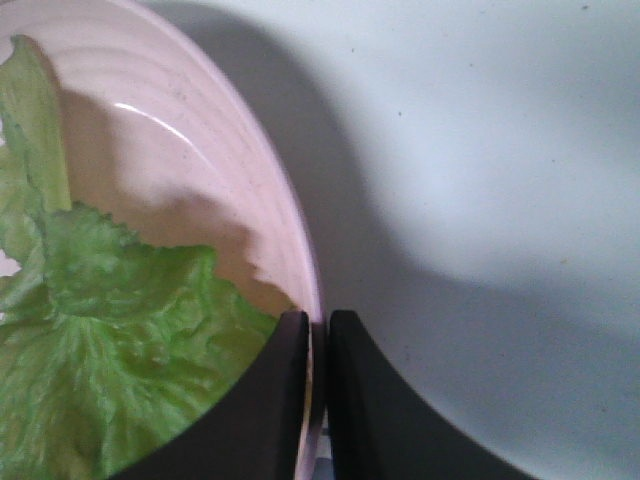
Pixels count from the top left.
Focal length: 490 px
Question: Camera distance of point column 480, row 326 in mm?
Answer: 148mm

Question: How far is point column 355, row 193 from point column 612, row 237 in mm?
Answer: 73mm

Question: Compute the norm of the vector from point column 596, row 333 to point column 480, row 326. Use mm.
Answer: 30mm

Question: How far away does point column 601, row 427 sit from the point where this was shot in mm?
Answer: 139mm

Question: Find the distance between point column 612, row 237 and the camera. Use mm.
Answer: 137mm

